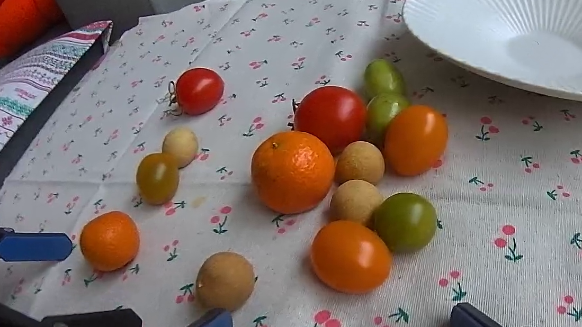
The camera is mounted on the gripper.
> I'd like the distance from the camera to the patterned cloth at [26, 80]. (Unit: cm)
approx. 36.5cm
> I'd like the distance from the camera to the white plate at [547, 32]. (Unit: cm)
approx. 26.1cm
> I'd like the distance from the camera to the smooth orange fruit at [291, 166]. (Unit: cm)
approx. 18.1cm
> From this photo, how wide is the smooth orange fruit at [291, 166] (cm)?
approx. 4.1cm
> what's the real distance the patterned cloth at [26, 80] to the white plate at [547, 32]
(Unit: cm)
approx. 58.5cm
